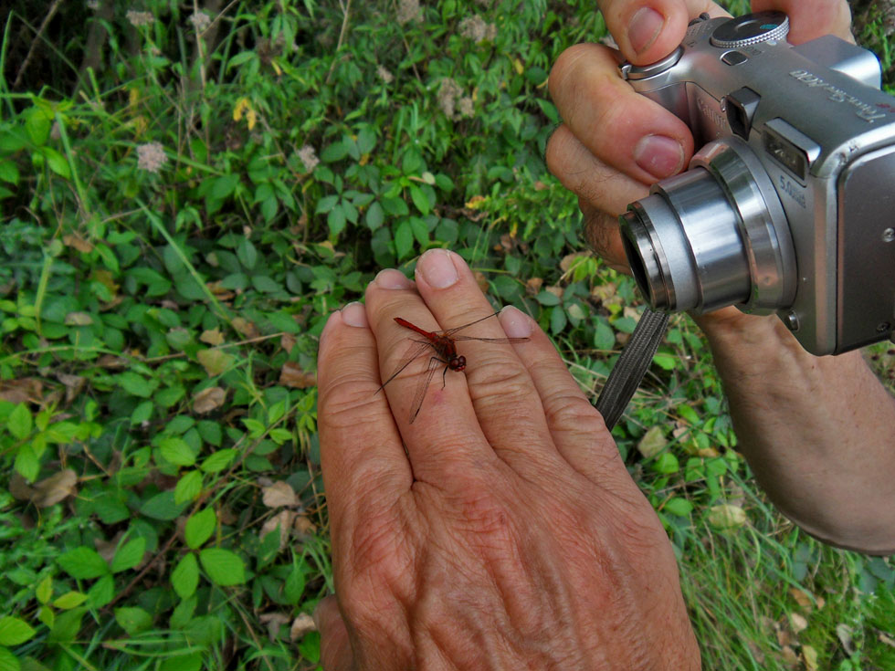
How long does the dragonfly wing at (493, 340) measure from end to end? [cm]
2.6 cm
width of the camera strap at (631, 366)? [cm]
1.1 cm
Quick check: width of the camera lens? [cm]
4.3 cm
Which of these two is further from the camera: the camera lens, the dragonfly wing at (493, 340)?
the dragonfly wing
